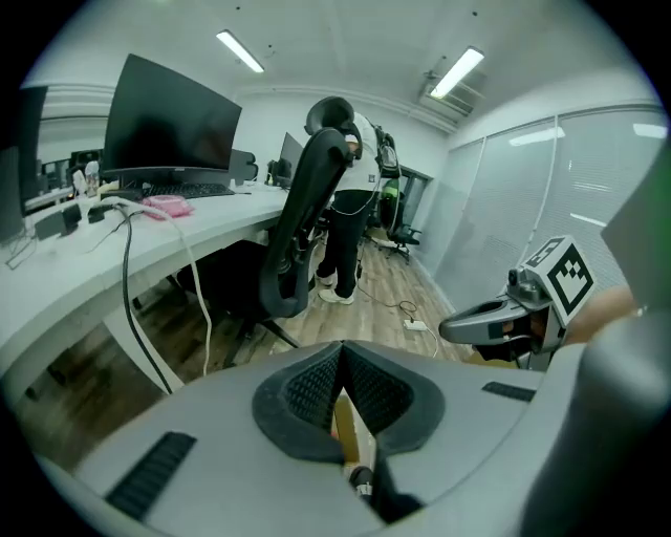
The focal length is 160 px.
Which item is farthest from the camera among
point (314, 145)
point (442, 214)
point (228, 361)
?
point (442, 214)

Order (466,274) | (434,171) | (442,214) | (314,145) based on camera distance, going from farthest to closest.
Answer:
(434,171)
(442,214)
(466,274)
(314,145)

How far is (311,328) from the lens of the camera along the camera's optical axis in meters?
1.04

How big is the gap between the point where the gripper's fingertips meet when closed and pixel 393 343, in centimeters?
119.8

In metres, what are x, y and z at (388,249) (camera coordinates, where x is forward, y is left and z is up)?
(3.100, -1.025, 0.355)

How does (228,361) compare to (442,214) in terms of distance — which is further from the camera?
(442,214)

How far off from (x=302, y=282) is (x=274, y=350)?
51.0 cm

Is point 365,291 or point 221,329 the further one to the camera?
point 365,291

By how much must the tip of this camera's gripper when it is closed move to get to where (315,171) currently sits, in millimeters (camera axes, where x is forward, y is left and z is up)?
(205, 58, 263)

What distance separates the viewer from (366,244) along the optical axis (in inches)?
122.21

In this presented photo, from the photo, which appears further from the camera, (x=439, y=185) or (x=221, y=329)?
(x=439, y=185)

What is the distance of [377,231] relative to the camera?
327.6 cm

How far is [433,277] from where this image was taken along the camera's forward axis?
229.9 centimetres

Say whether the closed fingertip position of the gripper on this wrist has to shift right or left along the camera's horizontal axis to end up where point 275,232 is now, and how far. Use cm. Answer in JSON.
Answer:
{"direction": "left", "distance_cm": 17.5}

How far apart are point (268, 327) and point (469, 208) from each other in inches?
104.54

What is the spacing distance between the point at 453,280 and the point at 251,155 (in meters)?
3.30

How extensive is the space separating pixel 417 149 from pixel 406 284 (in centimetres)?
283.1

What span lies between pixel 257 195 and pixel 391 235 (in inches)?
93.39

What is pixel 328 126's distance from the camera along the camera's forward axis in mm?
388

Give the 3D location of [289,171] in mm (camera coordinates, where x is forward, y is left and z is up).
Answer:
(1324, 450, 897)

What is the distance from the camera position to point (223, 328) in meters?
0.81

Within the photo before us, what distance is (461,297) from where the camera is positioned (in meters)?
1.58

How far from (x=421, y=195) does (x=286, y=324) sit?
3897mm

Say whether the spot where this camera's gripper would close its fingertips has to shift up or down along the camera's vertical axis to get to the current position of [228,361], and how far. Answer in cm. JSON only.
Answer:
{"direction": "down", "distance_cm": 39.5}

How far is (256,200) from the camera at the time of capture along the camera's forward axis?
1.976 ft

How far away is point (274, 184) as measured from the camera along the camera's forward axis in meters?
1.18

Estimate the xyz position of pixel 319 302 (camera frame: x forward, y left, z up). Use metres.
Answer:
(1.298, 0.155, -0.302)
